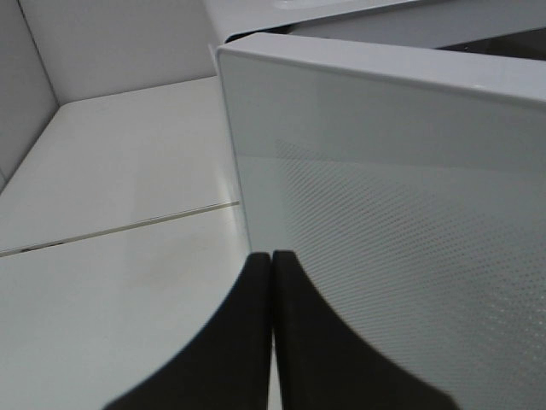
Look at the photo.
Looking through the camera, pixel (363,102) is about 17cm away.
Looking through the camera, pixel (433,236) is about 18cm away.
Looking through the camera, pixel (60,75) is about 96cm away.
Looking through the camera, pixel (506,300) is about 16cm away.
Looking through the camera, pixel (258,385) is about 6cm away.
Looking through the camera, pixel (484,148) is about 14cm away.
